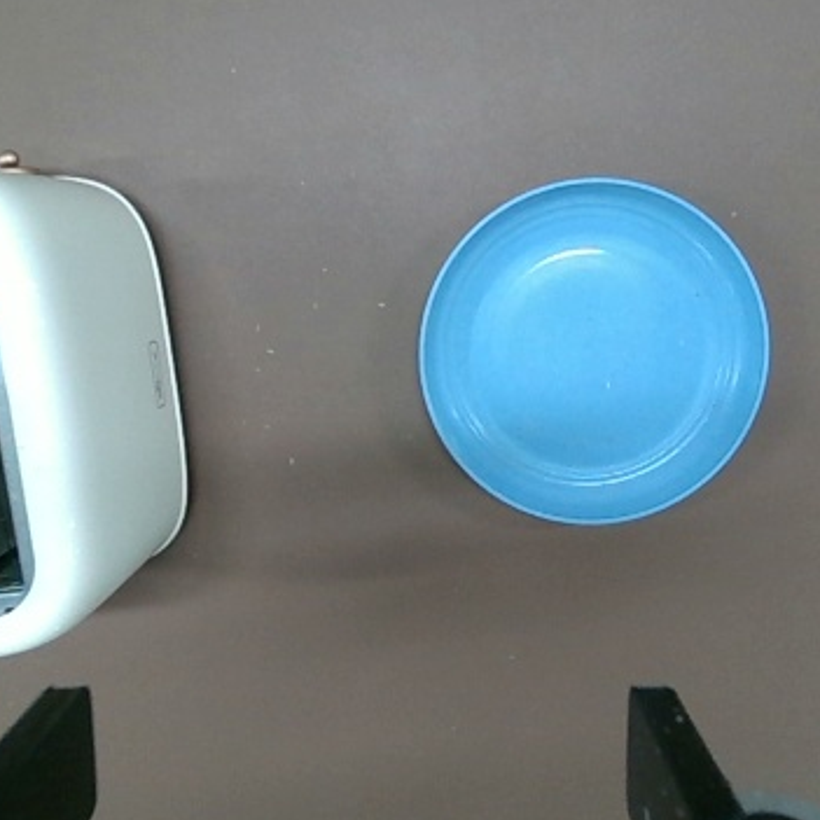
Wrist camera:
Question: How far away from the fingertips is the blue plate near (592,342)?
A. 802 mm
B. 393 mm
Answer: B

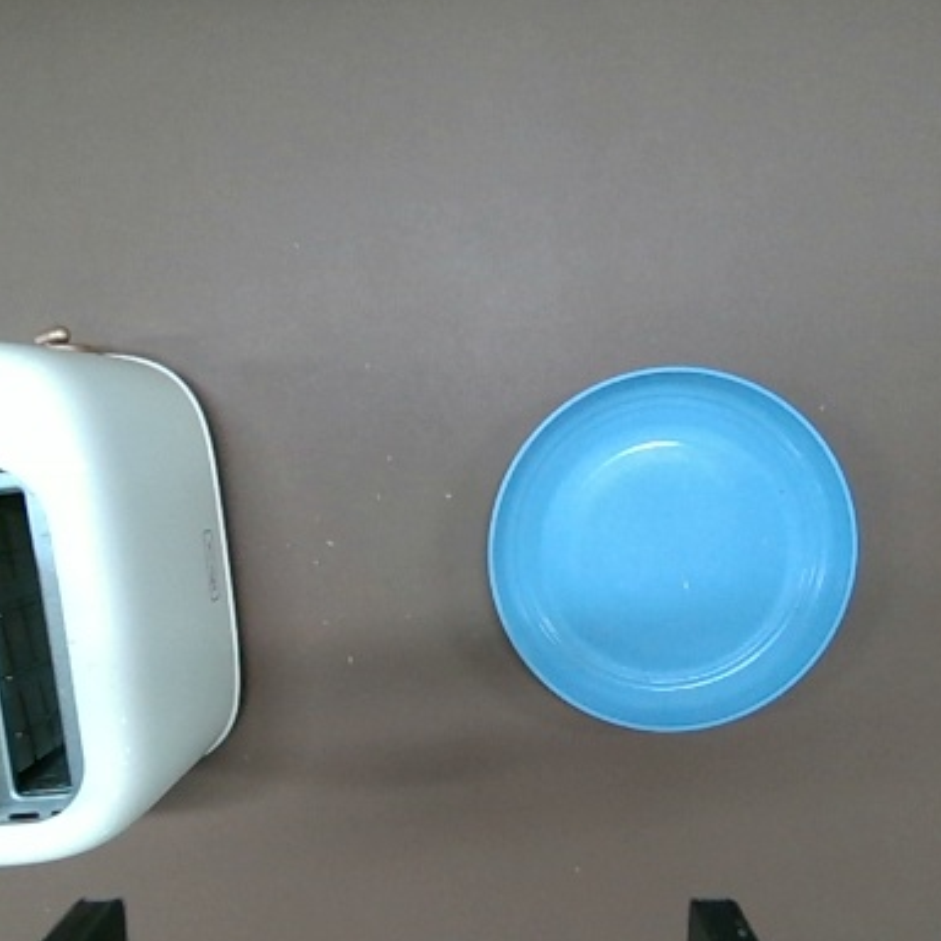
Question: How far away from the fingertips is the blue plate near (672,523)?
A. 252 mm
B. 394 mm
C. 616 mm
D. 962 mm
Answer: B

